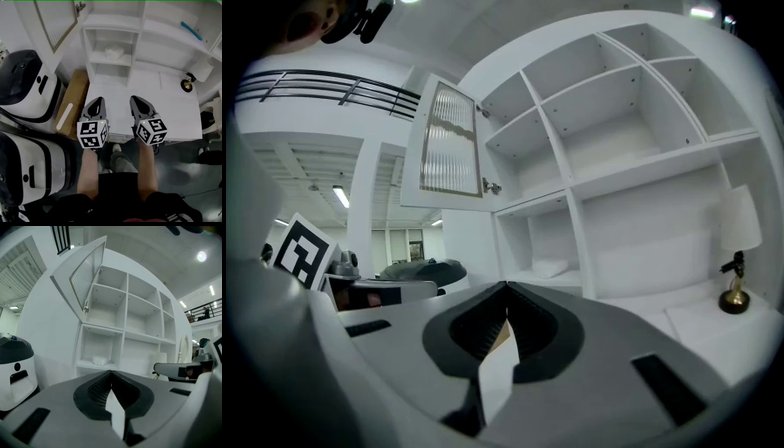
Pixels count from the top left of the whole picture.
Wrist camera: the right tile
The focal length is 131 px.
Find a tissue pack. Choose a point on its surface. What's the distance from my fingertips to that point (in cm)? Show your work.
Where the fingertips would meet: pixel (498, 283), depth ≈ 10.7 cm
Tissue pack: pixel (549, 268), depth ≈ 38.1 cm
Forward = object depth - fingertip depth = 38.1 - 10.7 = 27.4 cm
Right of the fingertips ≈ 14.0 cm
Down from the fingertips ≈ 9.3 cm
Distance = √(forward² + right² + down²) = √(27.4² + 14.0² + 9.3²) = 32.1 cm
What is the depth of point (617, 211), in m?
0.42
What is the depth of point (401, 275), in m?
0.55
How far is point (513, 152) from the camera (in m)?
0.63
